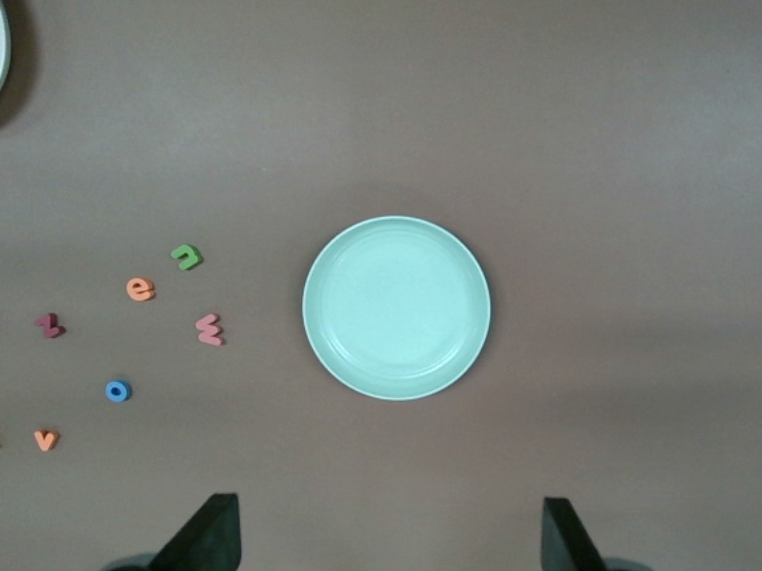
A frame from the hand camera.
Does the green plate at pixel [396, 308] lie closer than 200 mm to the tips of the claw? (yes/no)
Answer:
No.
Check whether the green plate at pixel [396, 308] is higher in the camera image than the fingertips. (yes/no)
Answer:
Yes.
